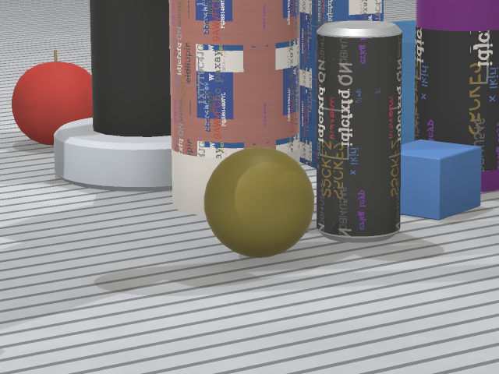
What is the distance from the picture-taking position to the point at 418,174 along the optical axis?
115.8 centimetres

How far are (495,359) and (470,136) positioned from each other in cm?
39.4

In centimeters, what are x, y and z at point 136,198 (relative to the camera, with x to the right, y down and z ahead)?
(-7.9, 0.8, 123.0)

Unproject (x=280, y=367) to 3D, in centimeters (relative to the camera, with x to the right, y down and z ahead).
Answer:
(1.5, 8.7, 84.8)

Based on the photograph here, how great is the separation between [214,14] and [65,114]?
28.8cm

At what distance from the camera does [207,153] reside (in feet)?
3.817

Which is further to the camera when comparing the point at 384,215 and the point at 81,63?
the point at 81,63

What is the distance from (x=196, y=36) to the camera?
3.777 feet

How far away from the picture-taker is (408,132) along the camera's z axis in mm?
1330

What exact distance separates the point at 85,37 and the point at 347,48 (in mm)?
1119

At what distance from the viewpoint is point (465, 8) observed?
3.980 feet

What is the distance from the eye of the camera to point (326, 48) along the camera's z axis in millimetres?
1077

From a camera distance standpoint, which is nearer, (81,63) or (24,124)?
(24,124)

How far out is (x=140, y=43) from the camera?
4.121 ft

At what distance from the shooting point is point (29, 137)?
1424 mm

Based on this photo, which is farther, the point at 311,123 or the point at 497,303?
the point at 311,123

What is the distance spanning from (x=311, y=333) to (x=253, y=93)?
0.942 feet
